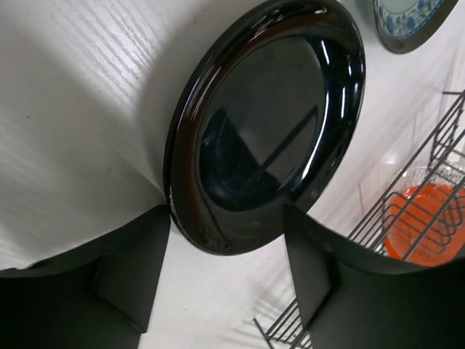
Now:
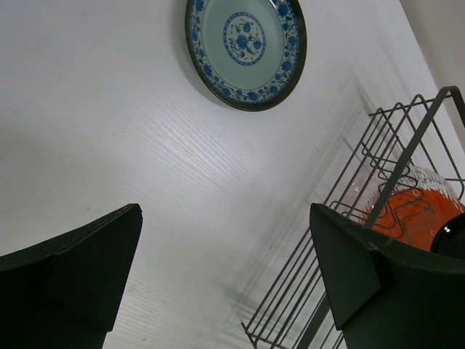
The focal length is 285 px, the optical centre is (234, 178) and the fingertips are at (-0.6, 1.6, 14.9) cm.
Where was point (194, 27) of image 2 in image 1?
out of view
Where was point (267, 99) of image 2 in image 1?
[402, 37]
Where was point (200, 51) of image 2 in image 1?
out of view
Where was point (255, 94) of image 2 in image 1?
[392, 23]
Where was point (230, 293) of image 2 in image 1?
[256, 289]
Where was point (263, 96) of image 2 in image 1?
[399, 30]
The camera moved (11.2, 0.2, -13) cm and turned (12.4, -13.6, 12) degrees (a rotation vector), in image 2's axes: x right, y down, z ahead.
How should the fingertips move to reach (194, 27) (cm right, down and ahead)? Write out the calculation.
In image 1: out of view, so can't triangulate
Depth by eye ≈ 26.8 cm
Right of the camera = (x - centre x) · depth / focal length = (194 - 234) · 26.8 / 285 = -3.8 cm
Down from the camera = (y - centre y) · depth / focal length = (27 - 178) · 26.8 / 285 = -14.2 cm
From the fingertips = (right, down, depth) - fingertips = (-3.8, -14.2, 26.8) - (-0.6, 1.6, 14.9) = (-3.2, -15.8, 11.9) cm
Is that point where the fingertips would close? no
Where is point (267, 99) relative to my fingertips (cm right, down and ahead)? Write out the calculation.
In image 1: (402, 37)
Lens distortion: small
Without the rotation = (402, 37) rotated by (-12.4, 13.6, -12) degrees = (453, 51)
Shift in x = 453 - 267 = 186 px
Pixels from centre = 453 - 234 = 219 px
Depth = (focal length · move right - pixels from centre · move ahead) / shift = (285 · 11.2 - 219 · (-13)) / 186 = (3192 - (-2847)) / 186 = 6039 / 186 = 32.5 cm
Right of the camera = (x - centre x) · depth / focal length = (267 - 234) · 32.5 / 285 = 3.8 cm
Down from the camera = (y - centre y) · depth / focal length = (99 - 178) · 32.5 / 285 = -9.0 cm
From the fingertips = (right, down, depth) - fingertips = (3.8, -9.0, 32.5) - (-0.6, 1.6, 14.9) = (4.4, -10.6, 17.6) cm
Is that point where the fingertips would close? no
